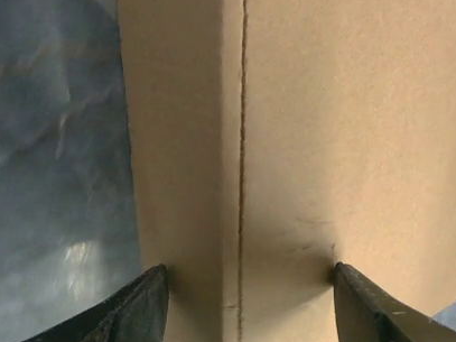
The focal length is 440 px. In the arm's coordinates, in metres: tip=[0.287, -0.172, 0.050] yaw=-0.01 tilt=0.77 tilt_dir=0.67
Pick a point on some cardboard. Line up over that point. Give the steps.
Cardboard: at (369, 110)
Spot straight below the gripper: (248, 278)
Error right in the image ≈ 0.027 m
Error up in the image ≈ 0.055 m
Image right, in the arm's axes = (cos(yaw), sin(yaw)) = (cos(-0.01), sin(-0.01)) = (1.000, -0.010)
Image up, in the arm's axes = (-sin(yaw), cos(yaw)) = (0.010, 1.000)
Move = error right × image right + error up × image up = 0.027 × (1.000, -0.010) + 0.055 × (0.010, 1.000) = (0.028, 0.055) m
Goal = tip + move = (0.287, -0.172) + (0.028, 0.055) = (0.315, -0.117) m
Length of the move = √(0.028² + 0.055²) = 0.062 m
Lined up before the move (within 0.02 m)? 0.062 ≥ 0.02, so no
